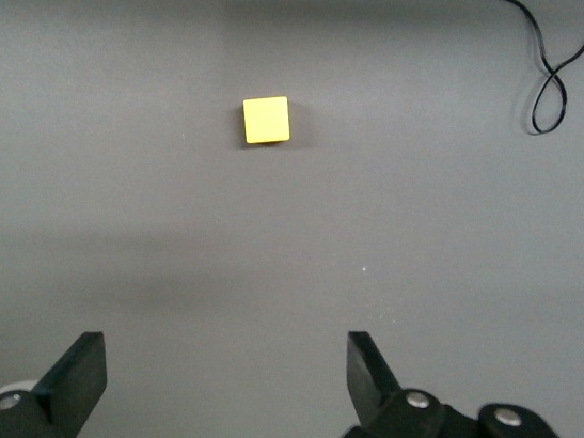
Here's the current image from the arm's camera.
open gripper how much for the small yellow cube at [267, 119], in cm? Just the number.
5.1
